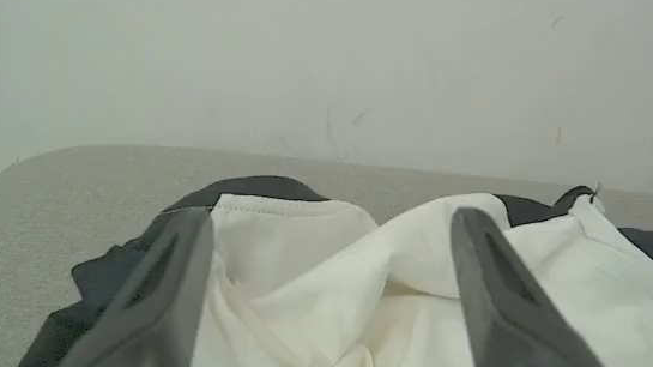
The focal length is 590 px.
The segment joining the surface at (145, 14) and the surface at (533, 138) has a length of 0.460 m.
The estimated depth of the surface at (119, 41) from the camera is 0.685 m.
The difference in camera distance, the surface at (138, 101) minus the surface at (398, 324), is 0.420 m.
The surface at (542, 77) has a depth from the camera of 0.624 m.
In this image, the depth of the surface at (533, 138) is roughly 0.659 m.
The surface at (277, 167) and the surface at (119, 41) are 0.299 m apart.
